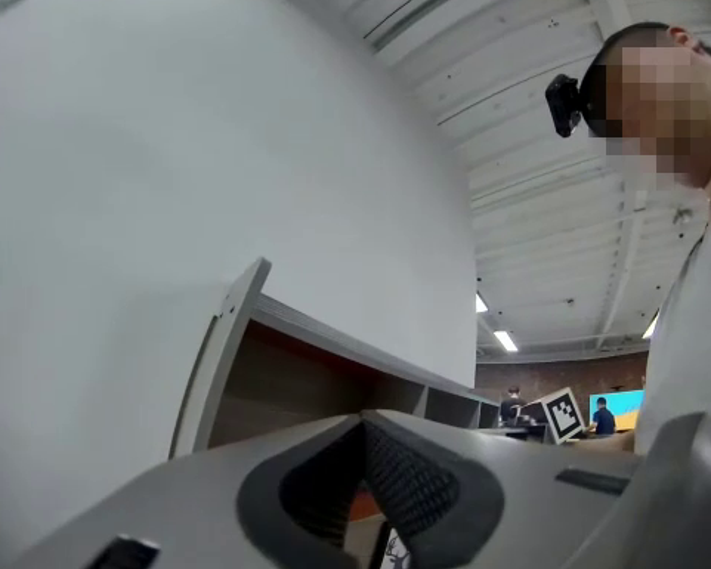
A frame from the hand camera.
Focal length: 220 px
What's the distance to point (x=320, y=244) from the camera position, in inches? Around 16.9 in.
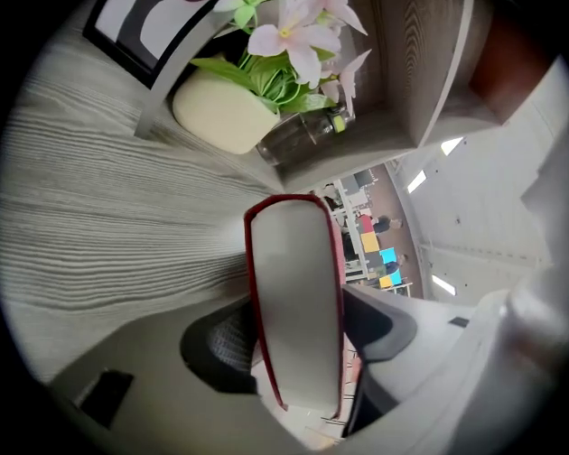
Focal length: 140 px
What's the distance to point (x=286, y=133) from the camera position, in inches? Around 7.8 in.
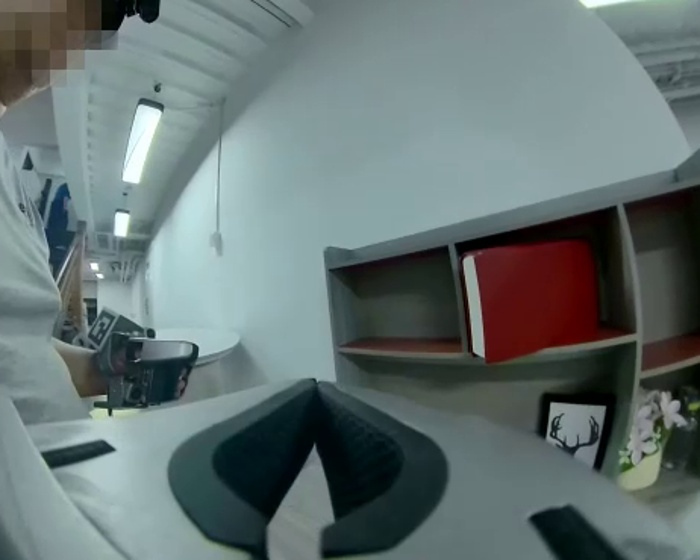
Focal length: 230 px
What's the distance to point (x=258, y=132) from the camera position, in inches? Around 39.7 in.
